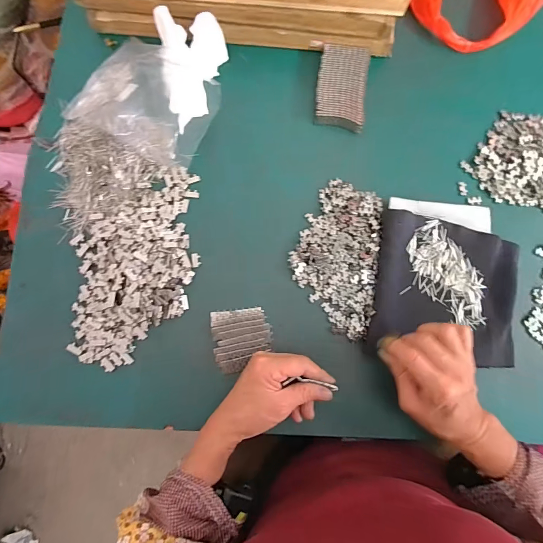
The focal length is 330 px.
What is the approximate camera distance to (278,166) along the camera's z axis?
0.445 meters

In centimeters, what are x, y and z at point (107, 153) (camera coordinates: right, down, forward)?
(-20.3, -14.6, 41.4)

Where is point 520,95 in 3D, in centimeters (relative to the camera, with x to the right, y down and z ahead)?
(35.3, -25.0, 47.5)

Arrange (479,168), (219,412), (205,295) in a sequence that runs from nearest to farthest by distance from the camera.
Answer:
(219,412)
(205,295)
(479,168)

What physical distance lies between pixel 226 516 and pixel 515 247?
0.458 meters

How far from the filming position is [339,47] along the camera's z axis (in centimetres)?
44.9

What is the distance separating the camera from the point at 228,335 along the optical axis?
0.400 m

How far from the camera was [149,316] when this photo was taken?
39.8 centimetres

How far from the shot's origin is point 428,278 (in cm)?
41.9

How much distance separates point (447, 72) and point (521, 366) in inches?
16.37

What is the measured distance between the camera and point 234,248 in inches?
16.80

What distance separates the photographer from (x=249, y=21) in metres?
0.423

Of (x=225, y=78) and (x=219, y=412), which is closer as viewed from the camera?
(x=219, y=412)

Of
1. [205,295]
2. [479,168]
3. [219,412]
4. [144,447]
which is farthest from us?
[144,447]

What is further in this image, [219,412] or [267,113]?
[267,113]

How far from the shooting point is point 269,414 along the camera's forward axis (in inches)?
13.41

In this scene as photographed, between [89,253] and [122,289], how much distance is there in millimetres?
68

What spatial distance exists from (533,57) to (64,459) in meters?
1.428

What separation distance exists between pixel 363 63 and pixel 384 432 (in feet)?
1.585

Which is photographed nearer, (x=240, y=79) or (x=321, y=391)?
(x=321, y=391)

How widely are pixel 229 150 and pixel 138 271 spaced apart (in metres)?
0.192

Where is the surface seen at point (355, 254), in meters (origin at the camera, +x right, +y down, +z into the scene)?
(0.107, -0.021, 0.425)

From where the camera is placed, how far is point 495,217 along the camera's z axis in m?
0.441
